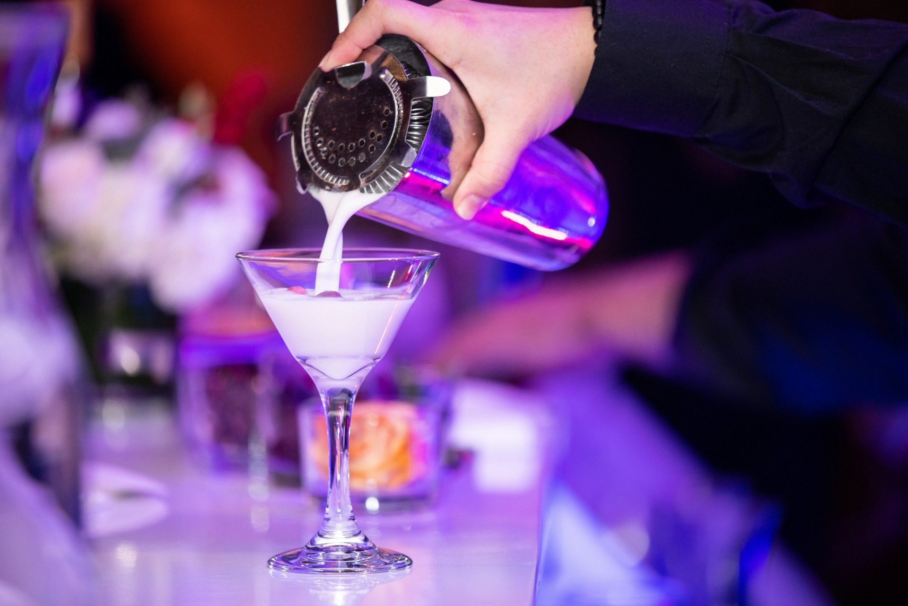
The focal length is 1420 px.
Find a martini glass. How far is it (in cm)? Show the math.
Location: (338, 365)
Edge pixels: (338, 259), (340, 572)
Size in the image = sqrt((340 - 338)^2 + (572 - 259)^2) = 313 px
Physical size: about 17.4 cm
Depth = focal length * physical size / size in the image = 1420 * 17.4 / 313 = 78.9 cm
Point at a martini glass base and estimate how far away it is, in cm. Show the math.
Location: (339, 560)
Edge pixels: (268, 561), (411, 560)
Size in the image = sqrt((411 - 268)^2 + (561 - 560)^2) = 143 px
Physical size: about 7.9 cm
Depth = focal length * physical size / size in the image = 1420 * 7.9 / 143 = 78.4 cm
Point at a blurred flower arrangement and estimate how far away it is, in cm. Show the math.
Location: (152, 197)
Edge pixels: (45, 152), (257, 242)
Size in the image = sqrt((257 - 45)^2 + (242 - 152)^2) = 230 px
Physical size: about 21.5 cm
Depth = focal length * physical size / size in the image = 1420 * 21.5 / 230 = 132.7 cm
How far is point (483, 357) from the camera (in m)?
1.90
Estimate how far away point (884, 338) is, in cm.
134.2
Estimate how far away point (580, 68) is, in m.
0.81
